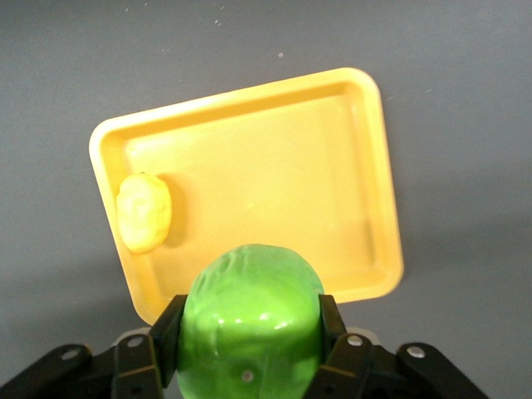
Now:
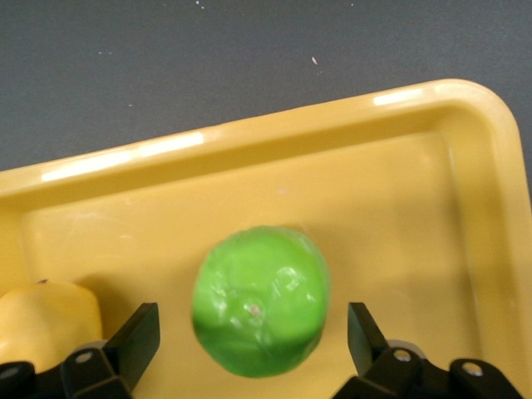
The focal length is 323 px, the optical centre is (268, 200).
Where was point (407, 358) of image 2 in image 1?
on the gripper
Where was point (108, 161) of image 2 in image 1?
[172, 111]
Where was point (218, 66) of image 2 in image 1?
[227, 58]
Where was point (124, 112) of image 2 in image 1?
[176, 84]
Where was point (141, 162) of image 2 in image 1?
[189, 111]
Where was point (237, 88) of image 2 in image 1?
[238, 71]
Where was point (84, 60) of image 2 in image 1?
[154, 54]
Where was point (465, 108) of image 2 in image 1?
[355, 83]
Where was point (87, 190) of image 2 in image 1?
[159, 127]
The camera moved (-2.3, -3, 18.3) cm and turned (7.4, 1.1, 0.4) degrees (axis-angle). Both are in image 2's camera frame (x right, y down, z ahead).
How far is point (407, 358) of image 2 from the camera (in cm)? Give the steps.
In image 1: it moves with the camera, so can't triangulate
Estimated depth ≈ 10.2 cm
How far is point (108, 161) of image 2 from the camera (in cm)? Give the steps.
In image 1: (172, 111)
Lens distortion: small
With the camera's turn undone = (172, 111) rotated by (-7.4, -1.1, -0.4) degrees = (167, 155)
Shift in x = 167 - 108 = 59 px
Pixels from centre = 167 - 268 = -101 px
Depth = (focal length · move right - pixels from centre · move ahead) / shift = (323 · (-2.3) - (-101) · 18.3) / 59 = (-742.9 - (-1848.3)) / 59 = 1105.4 / 59 = 18.7 cm
